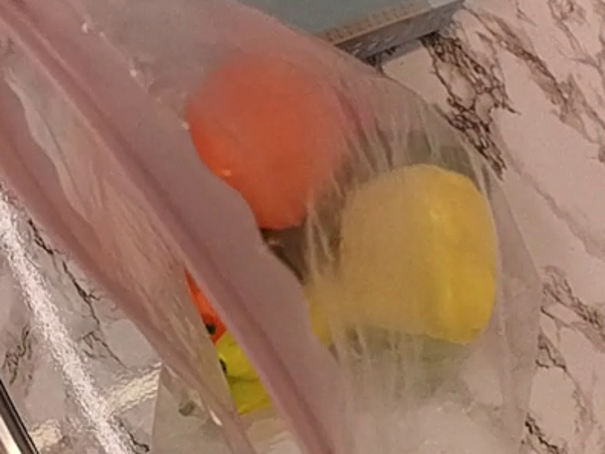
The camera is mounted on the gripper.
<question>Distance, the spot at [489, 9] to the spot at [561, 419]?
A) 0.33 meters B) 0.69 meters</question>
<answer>A</answer>
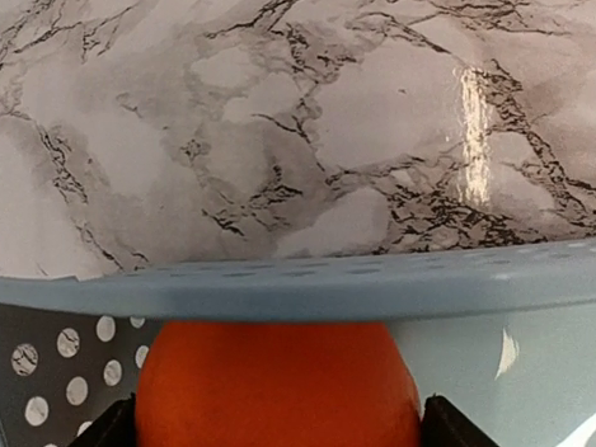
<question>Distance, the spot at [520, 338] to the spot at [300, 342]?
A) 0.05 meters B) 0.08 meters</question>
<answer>B</answer>
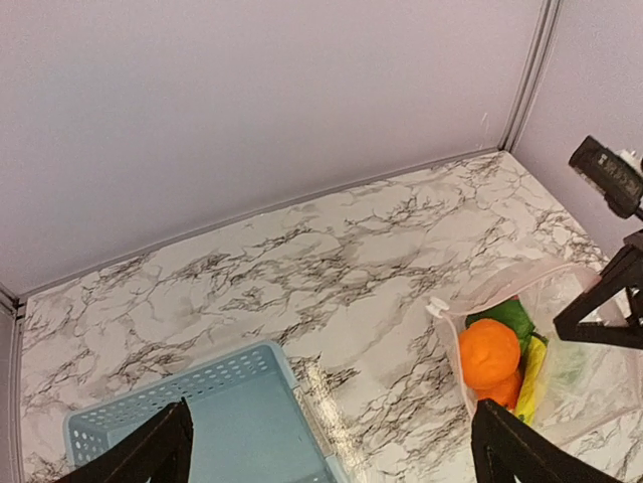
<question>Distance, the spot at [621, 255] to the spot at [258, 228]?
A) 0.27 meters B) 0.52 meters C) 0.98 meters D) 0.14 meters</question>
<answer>B</answer>
